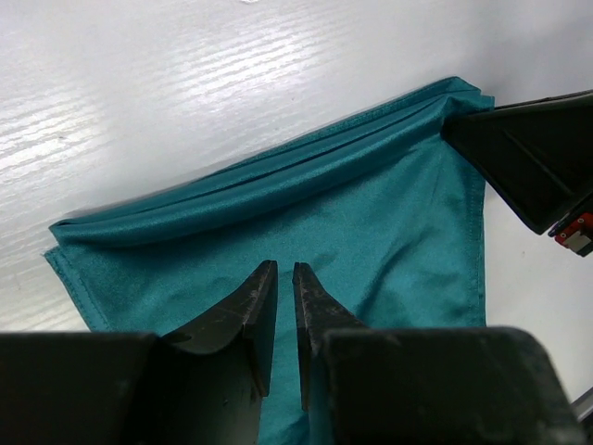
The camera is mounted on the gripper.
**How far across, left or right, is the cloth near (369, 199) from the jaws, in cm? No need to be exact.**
Right by 5 centimetres.

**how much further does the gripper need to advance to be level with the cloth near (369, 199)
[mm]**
65 millimetres.

